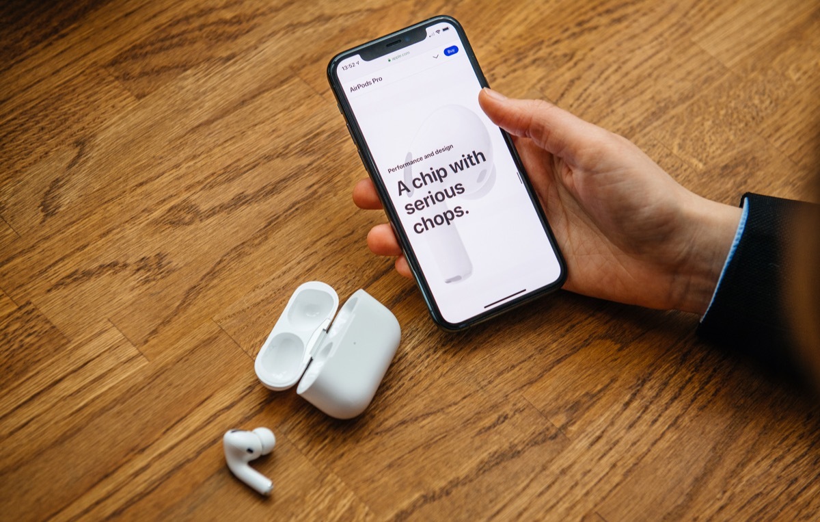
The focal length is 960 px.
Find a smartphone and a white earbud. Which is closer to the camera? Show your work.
Smartphone: at (445, 173), depth ≈ 49.1 cm
White earbud: at (247, 453), depth ≈ 43.8 cm
Comparison: 43.8 < 49.1
Closer: white earbud
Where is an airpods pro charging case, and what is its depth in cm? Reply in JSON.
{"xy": [331, 349], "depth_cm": 44.6}
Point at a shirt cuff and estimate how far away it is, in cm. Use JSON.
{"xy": [731, 252], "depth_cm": 47.1}
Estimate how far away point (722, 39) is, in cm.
55.0
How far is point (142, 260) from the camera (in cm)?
48.1
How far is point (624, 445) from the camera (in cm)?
46.0
